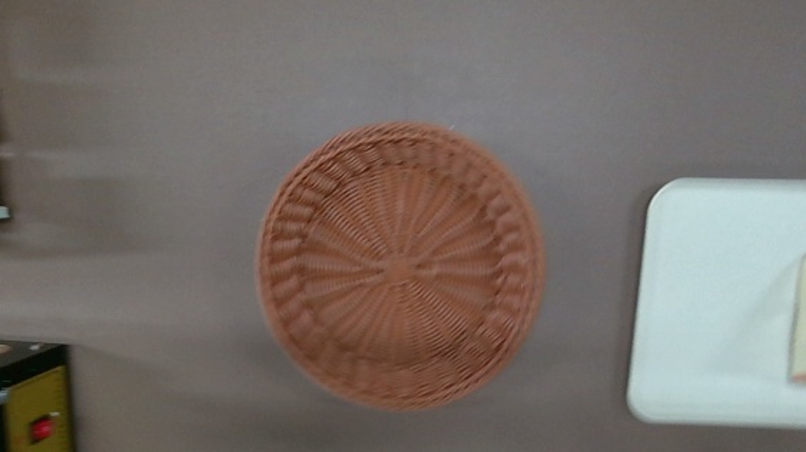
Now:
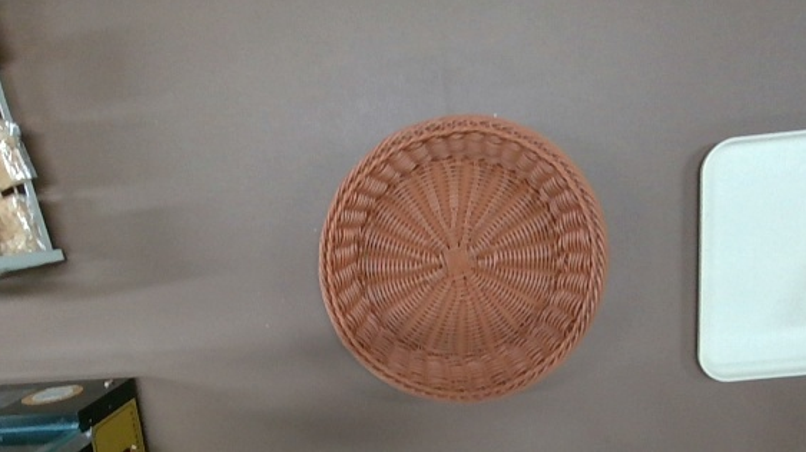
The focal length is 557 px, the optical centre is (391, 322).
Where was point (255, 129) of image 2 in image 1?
[213, 112]
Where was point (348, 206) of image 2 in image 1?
[292, 199]
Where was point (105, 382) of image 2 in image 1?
[33, 345]
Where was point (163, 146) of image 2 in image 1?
[121, 117]
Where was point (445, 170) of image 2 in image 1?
[396, 176]
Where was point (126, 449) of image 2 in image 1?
[45, 415]
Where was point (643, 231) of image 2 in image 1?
[586, 260]
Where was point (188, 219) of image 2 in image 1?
[137, 193]
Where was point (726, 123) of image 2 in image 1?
[677, 164]
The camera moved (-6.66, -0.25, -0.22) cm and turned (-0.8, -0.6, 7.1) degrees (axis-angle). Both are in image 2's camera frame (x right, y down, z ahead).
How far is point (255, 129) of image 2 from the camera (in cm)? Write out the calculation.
Same point in image 1: (213, 112)
Lens distortion: small
Corrected for the turn = (213, 112) rotated by (0.8, 0.6, -7.1) degrees = (193, 127)
Shift in x = 193 - 255 = -62 px
Pixels from centre = 193 - 391 = -198 px
Depth = (focal length * move right - pixels from centre * move ahead) / shift = (557 * (-6.66) - (-198) * (-0.22)) / (-62) = (-3709.62 - 43.56) / (-62) = -3753.18 / (-62) = 60.5 cm
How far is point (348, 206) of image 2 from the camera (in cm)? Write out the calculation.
Same point in image 1: (292, 199)
Lens distortion: small
Corrected for the turn = (292, 199) rotated by (0.8, 0.6, -7.1) degrees = (283, 204)
Shift in x = 283 - 348 = -65 px
Pixels from centre = 283 - 391 = -108 px
Depth = (focal length * move right - pixels from centre * move ahead) / shift = (557 * (-6.66) - (-108) * (-0.22)) / (-65) = (-3709.62 - 23.76) / (-65) = -3733.38 / (-65) = 57.4 cm
